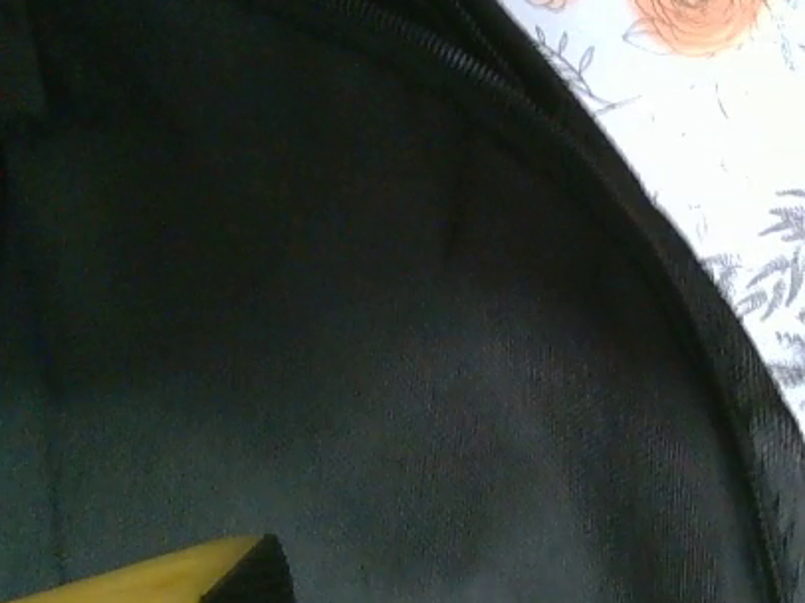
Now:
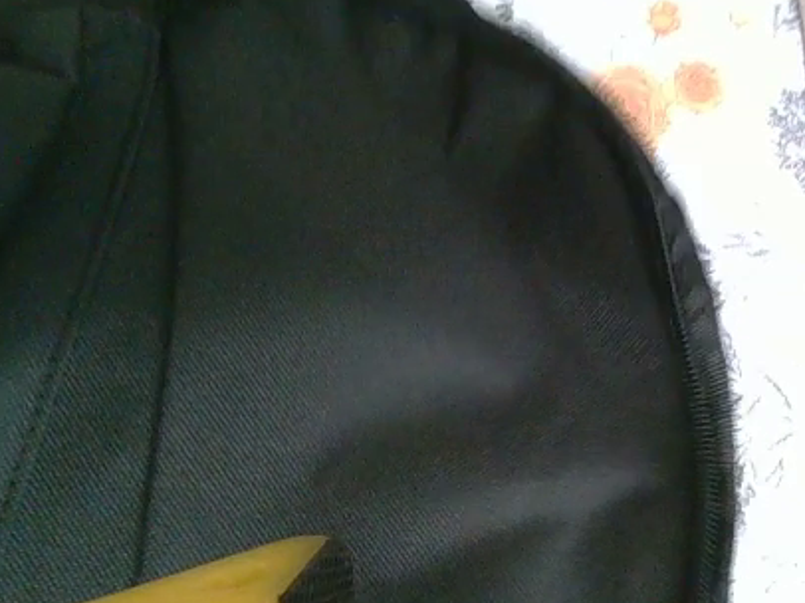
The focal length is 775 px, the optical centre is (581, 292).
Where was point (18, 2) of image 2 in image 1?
out of view
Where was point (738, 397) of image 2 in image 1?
out of view
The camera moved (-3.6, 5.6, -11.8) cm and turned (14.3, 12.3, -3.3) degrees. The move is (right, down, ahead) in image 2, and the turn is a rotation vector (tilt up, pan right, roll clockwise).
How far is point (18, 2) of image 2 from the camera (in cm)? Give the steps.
In image 1: out of view, so can't triangulate
Depth by eye: about 20.3 cm
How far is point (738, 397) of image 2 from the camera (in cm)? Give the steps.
In image 1: out of view, so can't triangulate
Depth by eye: about 35.7 cm
